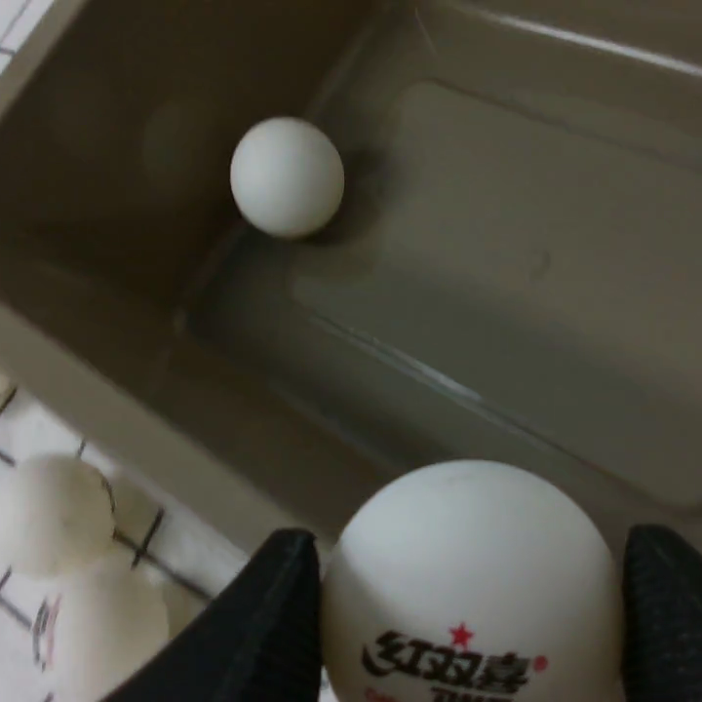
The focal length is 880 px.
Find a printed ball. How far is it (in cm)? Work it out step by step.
Pixel: (472, 593)
Opposite edges: (324, 581), (618, 581)
Apparent size = 618 − 324 = 294 px
Physical size ≈ 3.7 cm
Depth = focal length × physical size / apparent size = 880 × 3.7 / 294 = 11.1 cm
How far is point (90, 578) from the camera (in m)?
0.27
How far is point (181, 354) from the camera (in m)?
0.30
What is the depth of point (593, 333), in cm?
27.5
